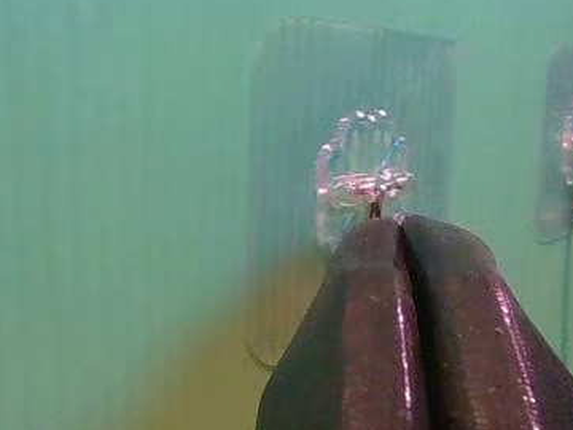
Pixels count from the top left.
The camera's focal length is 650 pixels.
Question: how far away is the hook located at (x=366, y=174) from the camera in this shot
Answer: 130 mm

Question: Is point (x=131, y=282) or is point (x=358, y=207) the farther one from the camera?
Answer: point (x=358, y=207)

Question: Does the camera see point (x=526, y=340) from a shorter distance than point (x=77, y=351)?
Answer: yes

Question: Please report the distance between the lens and point (x=355, y=121).
Answer: 126 mm

Question: Give me the range from the camera to point (x=64, y=332).
Answer: 95 mm

